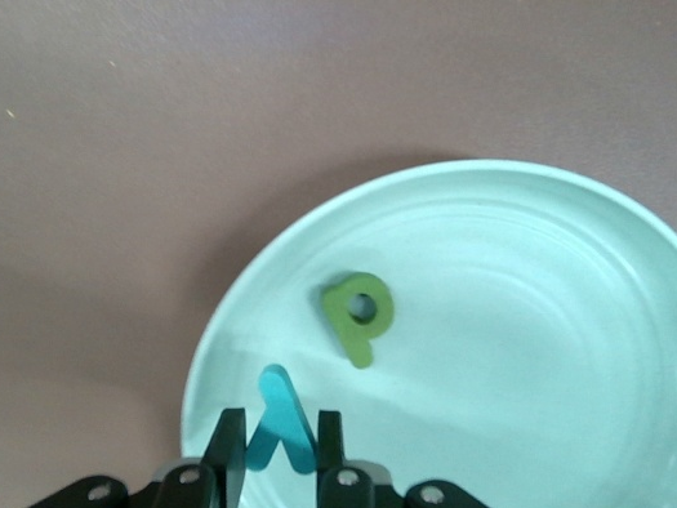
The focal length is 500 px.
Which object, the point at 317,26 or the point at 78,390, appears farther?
the point at 78,390

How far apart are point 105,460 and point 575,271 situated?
7.84 inches

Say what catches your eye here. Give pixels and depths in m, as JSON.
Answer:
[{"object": "green plate", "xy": [571, 337], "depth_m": 0.194}]

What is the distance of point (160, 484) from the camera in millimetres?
113

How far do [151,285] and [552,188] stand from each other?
146 millimetres

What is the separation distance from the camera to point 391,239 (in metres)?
0.18

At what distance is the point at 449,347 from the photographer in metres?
0.19

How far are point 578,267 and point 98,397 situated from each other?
0.19m

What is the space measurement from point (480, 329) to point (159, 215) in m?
0.13

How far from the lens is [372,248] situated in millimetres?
180

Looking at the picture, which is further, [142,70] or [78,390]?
[78,390]

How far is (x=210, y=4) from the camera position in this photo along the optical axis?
0.17 m

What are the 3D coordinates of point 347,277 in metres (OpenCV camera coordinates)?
(0.003, 0.009, 0.183)

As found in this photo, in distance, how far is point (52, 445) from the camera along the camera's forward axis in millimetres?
195

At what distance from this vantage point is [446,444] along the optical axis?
0.20m

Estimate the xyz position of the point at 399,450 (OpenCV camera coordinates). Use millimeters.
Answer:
(24, 79, 200)

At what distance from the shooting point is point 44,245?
0.585ft
